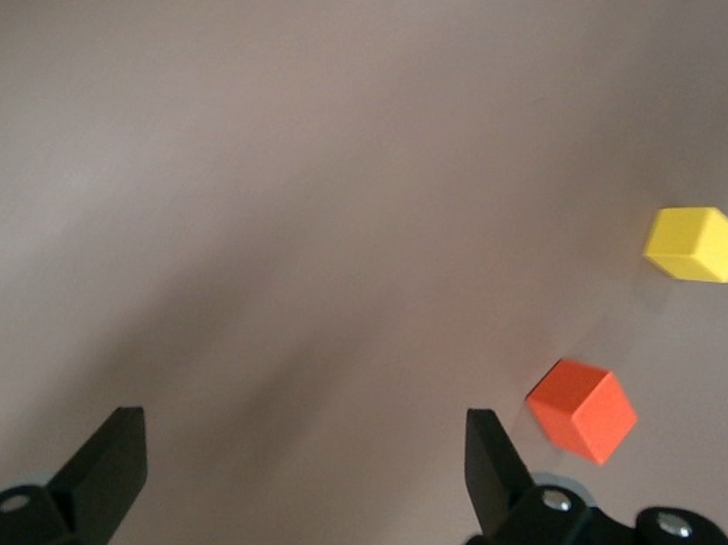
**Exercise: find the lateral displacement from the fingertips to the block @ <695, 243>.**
Right 303 mm.

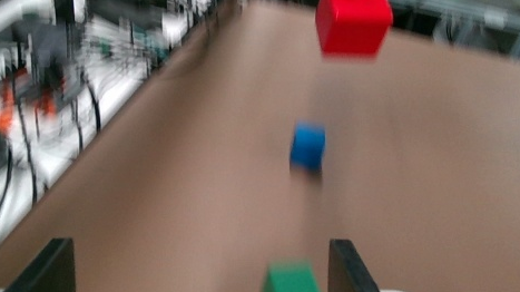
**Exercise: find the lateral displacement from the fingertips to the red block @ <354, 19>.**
Right 125 mm.

